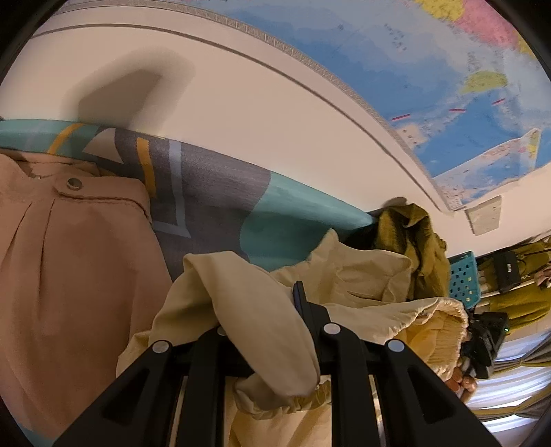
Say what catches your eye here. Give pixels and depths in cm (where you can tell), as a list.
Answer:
- patterned teal bedspread (276, 206): 22.0 cm
- snap button (74, 184)
- pale yellow garment (362, 275): 24.9 cm
- blue basket (463, 279)

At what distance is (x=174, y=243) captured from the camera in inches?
7.02

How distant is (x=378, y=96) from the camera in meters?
0.107

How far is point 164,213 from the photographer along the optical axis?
183 mm

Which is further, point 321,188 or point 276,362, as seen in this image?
point 321,188

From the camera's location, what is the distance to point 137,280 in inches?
4.21

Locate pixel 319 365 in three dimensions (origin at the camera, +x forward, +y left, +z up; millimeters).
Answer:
(65, -16, -47)

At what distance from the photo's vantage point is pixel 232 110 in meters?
0.124

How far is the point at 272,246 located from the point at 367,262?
0.122 metres

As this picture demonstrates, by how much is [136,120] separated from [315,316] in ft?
0.570

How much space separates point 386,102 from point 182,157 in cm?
16.2

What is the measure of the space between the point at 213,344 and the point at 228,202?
0.150 metres

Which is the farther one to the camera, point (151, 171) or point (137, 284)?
point (151, 171)

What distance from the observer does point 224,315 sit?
7.4cm

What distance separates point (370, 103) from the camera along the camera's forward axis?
114mm

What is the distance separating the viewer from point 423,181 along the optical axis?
7.92 inches

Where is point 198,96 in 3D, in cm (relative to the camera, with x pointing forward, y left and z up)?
(10.8, 5.0, 8.9)

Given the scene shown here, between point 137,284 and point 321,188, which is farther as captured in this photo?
point 321,188
